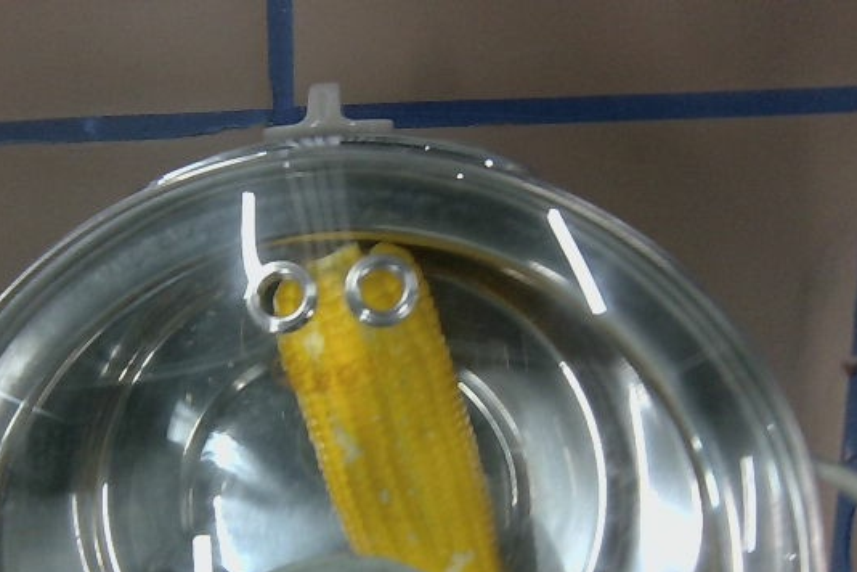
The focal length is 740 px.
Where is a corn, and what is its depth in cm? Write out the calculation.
Location: (379, 400)
Edge pixels: (329, 492), (476, 446)
Size in pixels = √((476 − 329)² + (492 − 446)²) = 154 px
Real size ≈ 5.0 cm
Distance from the camera = focal length × real size / size in pixels = 740 × 5.0 / 154 = 24.0 cm
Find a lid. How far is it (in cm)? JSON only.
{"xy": [376, 346], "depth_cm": 22.1}
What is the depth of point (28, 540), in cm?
23.1
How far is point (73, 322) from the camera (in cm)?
20.4
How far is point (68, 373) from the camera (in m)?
0.216
